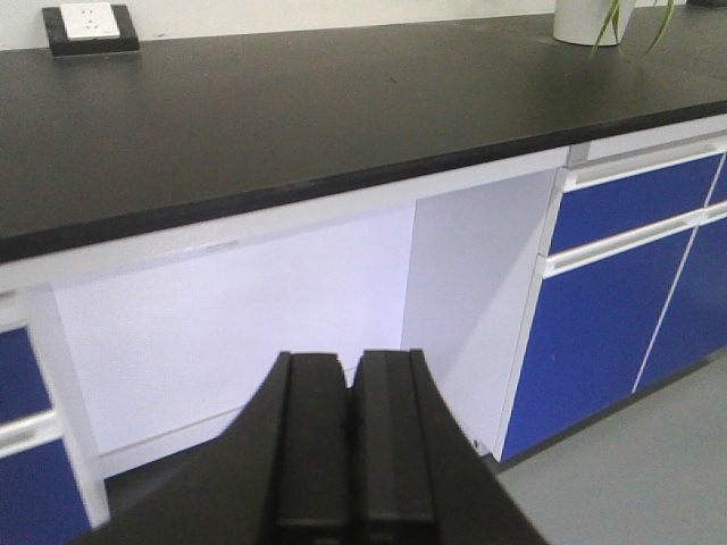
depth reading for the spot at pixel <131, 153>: 24 in.
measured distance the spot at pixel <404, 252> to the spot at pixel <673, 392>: 31 in.
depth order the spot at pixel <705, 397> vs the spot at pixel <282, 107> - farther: The spot at pixel <705, 397>.
